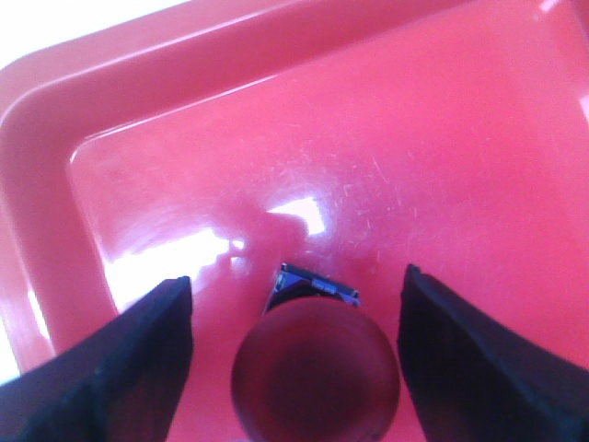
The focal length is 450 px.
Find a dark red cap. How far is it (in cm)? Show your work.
Pixel: (315, 370)
Edge pixels: (233, 370), (398, 370)
Size in the image = 398 - 233 = 165 px
Actual size ≈ 3.8 cm
Depth = focal length · actual size / size in the image = 450 · 3.8 / 165 = 10.4 cm
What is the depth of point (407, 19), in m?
0.19
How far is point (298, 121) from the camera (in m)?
0.18
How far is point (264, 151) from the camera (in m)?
0.18
